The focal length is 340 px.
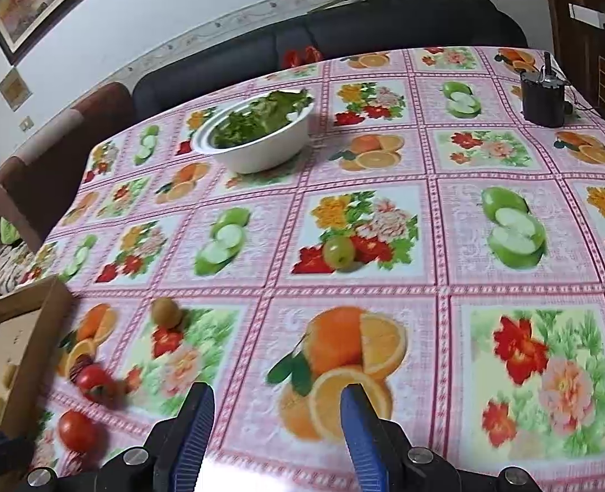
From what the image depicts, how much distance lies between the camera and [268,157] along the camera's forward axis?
355 mm

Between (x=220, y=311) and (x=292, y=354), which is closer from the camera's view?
(x=292, y=354)

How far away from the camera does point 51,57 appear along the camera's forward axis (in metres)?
1.51

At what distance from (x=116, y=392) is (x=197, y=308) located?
3.65 inches

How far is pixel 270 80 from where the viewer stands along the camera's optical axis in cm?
50.0

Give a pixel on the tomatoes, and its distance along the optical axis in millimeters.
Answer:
[78, 430], 171 millimeters

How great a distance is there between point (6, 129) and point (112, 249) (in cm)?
282.0

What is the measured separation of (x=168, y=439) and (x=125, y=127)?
77.59 inches

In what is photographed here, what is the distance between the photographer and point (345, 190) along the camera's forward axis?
0.31 metres

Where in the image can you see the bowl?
(255, 131)

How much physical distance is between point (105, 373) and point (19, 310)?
27.1cm

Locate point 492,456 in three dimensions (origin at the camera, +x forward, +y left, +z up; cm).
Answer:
(12.3, -9.6, -9.6)

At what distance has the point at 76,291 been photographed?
341 millimetres

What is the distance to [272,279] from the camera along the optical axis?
25.5cm

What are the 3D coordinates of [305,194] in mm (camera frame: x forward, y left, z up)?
(323, -3, 49)

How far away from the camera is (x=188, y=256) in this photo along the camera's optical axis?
1.019ft

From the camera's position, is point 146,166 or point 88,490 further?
point 146,166

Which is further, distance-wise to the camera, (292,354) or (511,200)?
(511,200)

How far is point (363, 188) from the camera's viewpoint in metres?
0.30
